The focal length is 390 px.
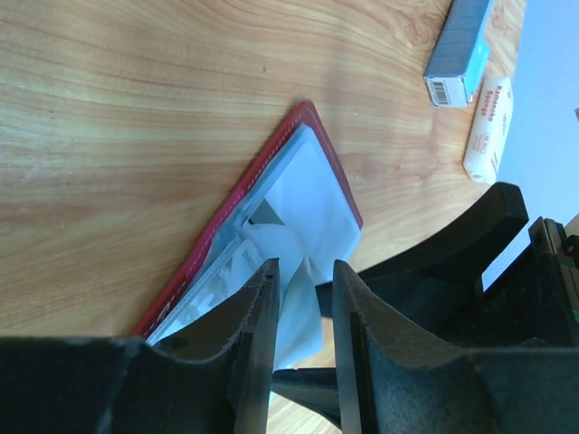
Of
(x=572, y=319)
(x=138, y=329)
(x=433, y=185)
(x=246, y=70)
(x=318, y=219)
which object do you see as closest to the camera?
(x=572, y=319)

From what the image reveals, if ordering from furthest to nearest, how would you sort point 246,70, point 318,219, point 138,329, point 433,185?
point 433,185 > point 318,219 > point 246,70 > point 138,329

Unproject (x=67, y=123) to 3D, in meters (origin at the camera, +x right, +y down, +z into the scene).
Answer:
(-0.063, -0.027, 0.114)

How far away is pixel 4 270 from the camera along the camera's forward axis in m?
0.108

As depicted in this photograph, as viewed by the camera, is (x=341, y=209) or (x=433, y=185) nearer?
(x=341, y=209)

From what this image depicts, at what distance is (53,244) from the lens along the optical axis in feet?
0.382

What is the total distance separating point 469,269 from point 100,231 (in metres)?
0.145

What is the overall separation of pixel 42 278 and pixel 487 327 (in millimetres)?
161

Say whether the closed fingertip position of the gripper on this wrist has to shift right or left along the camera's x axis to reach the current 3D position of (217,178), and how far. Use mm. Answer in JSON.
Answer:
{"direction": "left", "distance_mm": 35}

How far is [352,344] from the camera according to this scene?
80 millimetres

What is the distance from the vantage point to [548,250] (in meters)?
0.138

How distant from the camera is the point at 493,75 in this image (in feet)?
1.594

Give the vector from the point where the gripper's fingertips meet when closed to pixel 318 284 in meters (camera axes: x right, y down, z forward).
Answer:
(0.011, 0.019, 0.069)

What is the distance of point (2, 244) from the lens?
0.107 m

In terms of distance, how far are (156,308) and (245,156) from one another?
72 millimetres

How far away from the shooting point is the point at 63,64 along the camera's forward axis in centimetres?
11.0

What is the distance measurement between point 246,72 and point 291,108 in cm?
3.3

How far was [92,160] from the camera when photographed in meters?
0.121

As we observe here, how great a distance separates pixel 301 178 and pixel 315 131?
2.8 centimetres

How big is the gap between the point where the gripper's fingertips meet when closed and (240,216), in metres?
0.039

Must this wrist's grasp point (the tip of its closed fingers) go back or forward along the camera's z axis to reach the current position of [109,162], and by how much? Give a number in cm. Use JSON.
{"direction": "back", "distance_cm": 2.4}

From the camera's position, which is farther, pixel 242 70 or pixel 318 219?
pixel 318 219

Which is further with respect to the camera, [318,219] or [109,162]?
[318,219]

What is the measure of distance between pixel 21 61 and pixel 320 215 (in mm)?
145

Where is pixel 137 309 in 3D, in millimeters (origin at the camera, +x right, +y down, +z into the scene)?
(-54, 33, 143)

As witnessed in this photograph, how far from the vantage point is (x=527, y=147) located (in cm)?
62.5

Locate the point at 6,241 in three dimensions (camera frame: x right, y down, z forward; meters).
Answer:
(-0.076, 0.007, 0.107)
